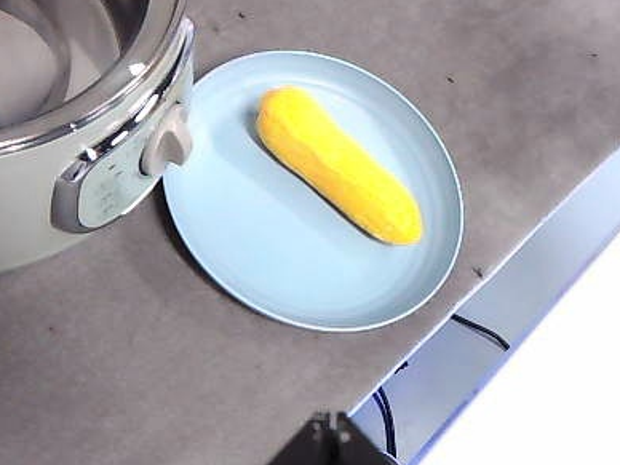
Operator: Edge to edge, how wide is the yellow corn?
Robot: The width of the yellow corn is 1.5 in.
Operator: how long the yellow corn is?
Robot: In the real world, the longest dimension of the yellow corn is about 5.1 in.
